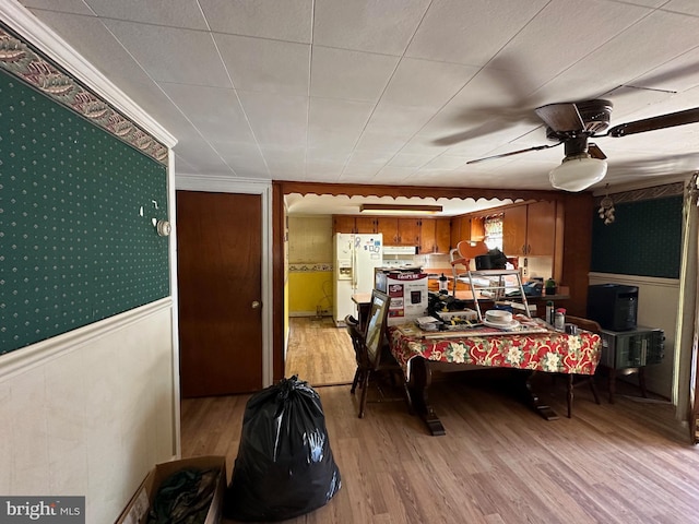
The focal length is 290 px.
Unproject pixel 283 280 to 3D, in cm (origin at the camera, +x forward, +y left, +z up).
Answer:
(296, 67, -18)

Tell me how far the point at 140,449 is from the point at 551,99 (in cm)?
254

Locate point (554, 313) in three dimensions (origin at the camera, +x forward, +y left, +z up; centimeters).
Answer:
(254, -178, -45)

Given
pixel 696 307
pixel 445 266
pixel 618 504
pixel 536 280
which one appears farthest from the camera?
pixel 445 266

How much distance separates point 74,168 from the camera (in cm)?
103

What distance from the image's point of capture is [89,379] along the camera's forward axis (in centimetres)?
108

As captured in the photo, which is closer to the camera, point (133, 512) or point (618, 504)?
point (133, 512)

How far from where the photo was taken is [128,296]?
135 cm

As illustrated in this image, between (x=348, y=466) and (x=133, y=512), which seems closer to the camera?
(x=133, y=512)

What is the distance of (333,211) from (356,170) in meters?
2.76

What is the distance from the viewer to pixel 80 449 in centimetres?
104

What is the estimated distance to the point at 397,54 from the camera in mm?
1007

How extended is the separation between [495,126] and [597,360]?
81.4 inches

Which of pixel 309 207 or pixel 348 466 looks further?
pixel 309 207

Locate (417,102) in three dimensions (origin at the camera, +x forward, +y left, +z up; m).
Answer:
(1.33, -0.31, 0.73)

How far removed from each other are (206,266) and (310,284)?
3315 millimetres

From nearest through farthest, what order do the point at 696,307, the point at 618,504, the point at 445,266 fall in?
1. the point at 618,504
2. the point at 696,307
3. the point at 445,266

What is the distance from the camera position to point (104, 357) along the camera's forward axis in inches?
46.0

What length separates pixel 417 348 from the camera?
6.74ft

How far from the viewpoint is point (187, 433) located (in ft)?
7.34

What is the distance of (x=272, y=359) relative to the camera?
2912 mm

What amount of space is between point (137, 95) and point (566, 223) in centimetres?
393

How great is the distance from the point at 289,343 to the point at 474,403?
2.66 metres
